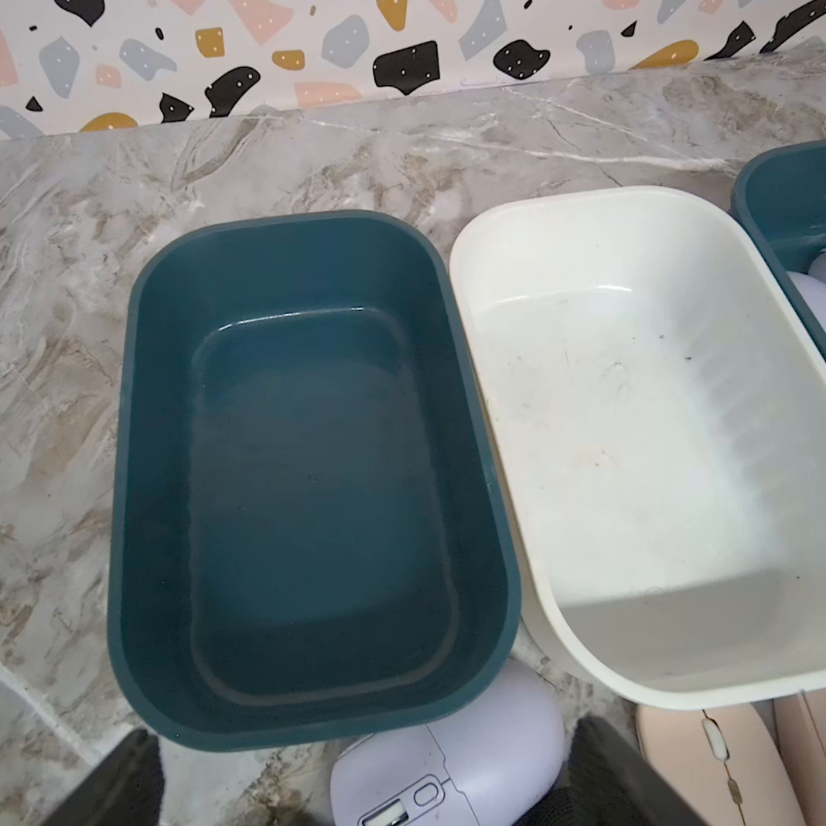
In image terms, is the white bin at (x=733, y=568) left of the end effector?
No.
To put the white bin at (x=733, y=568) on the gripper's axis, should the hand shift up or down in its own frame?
Move down.
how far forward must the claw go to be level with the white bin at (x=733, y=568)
It's 6.1in.
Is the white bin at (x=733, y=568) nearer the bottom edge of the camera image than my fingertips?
No.
